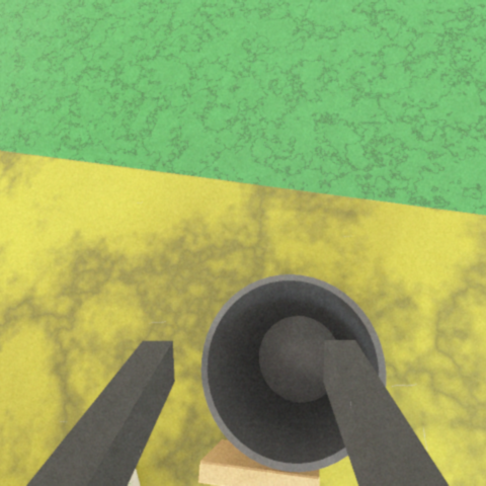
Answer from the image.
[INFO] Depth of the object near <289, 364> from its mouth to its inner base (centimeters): 7.8
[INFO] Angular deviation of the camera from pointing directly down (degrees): 21
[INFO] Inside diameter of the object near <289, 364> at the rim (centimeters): 7.4
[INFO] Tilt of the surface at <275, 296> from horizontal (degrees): 84
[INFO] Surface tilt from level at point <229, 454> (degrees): 90
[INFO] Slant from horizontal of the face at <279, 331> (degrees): 0
